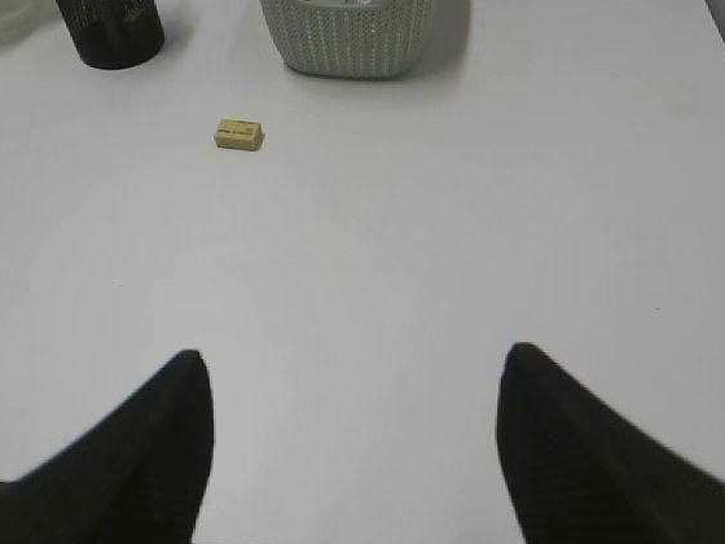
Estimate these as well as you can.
Calculate the distance from the basket @ column 355, row 35 to the spot at column 168, row 77. (in inches)
around 7 inches
What's the distance to the basket @ column 355, row 35 from the camera position, in inches?
around 19 inches
Is the spot at column 474, row 329 nearer to the camera than the spot at column 475, row 14, or the other way round?
the spot at column 474, row 329
Of the spot at column 263, row 297 and the spot at column 629, row 64, which is a longer way from the camera?
the spot at column 629, row 64
Straight-line distance, the spot at column 629, row 64 to the spot at column 475, row 14, in inches?
around 6 inches
How far is it from the spot at column 263, row 297 over to the spot at column 474, row 329, in inches?
around 5 inches
what is distance of the spot at column 691, row 30 to the camera
(in inches)
around 22 inches
